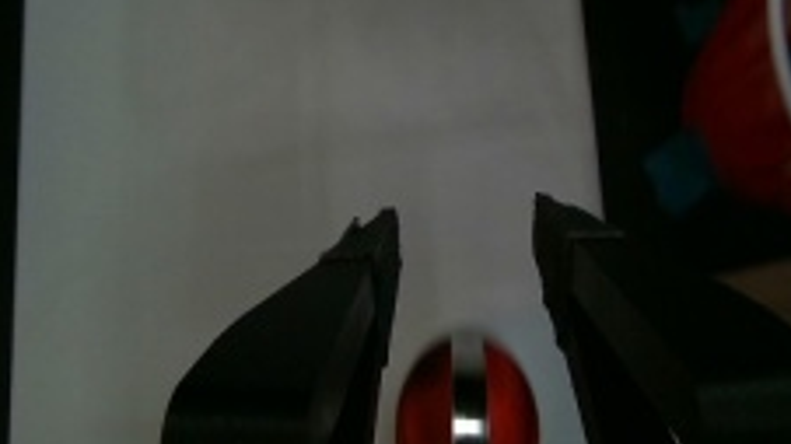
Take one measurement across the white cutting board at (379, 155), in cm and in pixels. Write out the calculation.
Real size ≈ 25.2 cm
Opposite edges: (22, 155), (593, 155)
Apparent size = 593 − 22 = 571 px
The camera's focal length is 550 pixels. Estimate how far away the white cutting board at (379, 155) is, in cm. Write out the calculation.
Distance = focal length × real size / apparent size = 550 × 25.2 / 571 = 24.3 cm
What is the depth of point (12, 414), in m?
0.225
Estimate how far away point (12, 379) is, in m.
0.227
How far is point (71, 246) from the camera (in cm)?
23.7
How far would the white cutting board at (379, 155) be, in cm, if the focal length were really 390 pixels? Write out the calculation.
Distance = focal length × real size / apparent size = 390 × 25.2 / 571 = 17.2 cm
